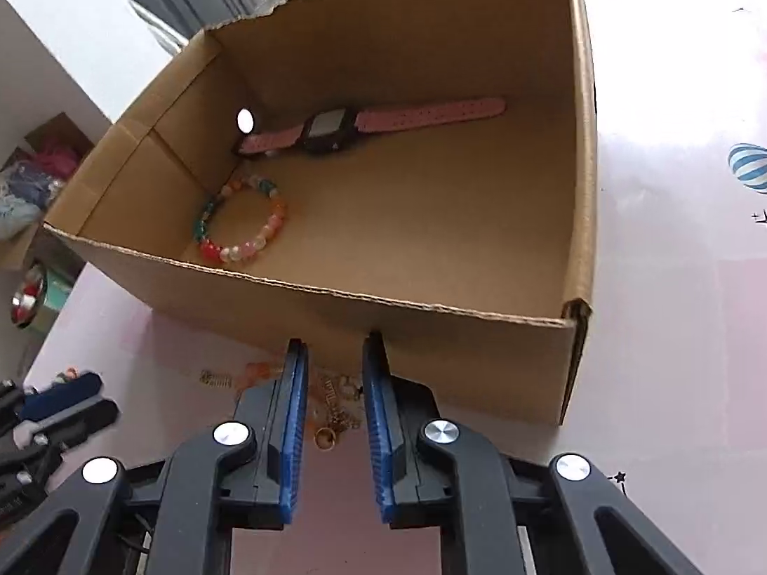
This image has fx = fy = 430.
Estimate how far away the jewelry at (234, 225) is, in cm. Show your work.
Real size ~ 7.8 cm
Endpoints: (203, 257), (275, 185)
Size in pixels = sqrt((275 - 203)**2 + (257 - 185)**2) = 102 px
Depth = focal length * real size / size in pixels = 430 * 7.8 / 102 = 32.9 cm
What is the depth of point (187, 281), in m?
0.167
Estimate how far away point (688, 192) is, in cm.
17.8
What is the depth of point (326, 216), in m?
0.291
